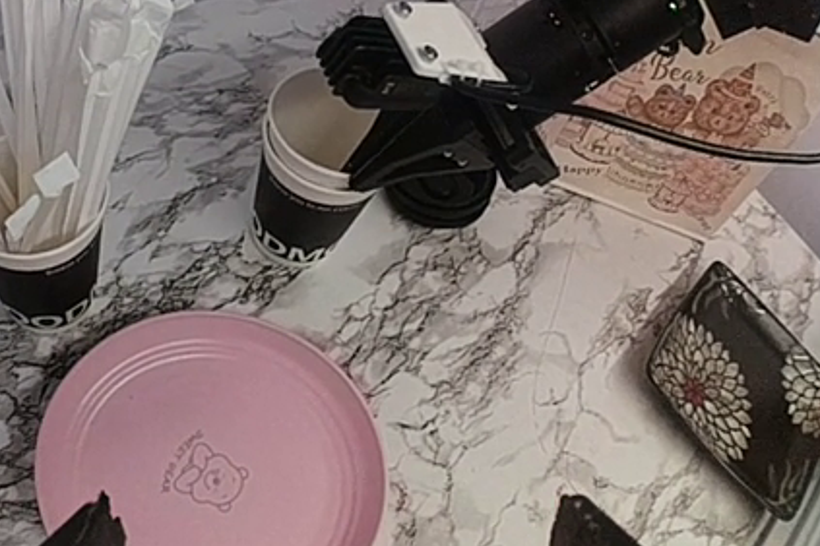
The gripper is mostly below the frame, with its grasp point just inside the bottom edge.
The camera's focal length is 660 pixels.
Should the TCP slide left or right to align with the pink plate at <229, 442>? Answer: Left
Let me know the depth of the cup at <307, 206>. Answer: ~38.8cm
Do I correct left or right to get aligned with the cup at <307, 206>? Answer: Left
How far away along the pointing direction is the pink plate at <229, 442> from the gripper fingertips? Answer: ~21.2cm
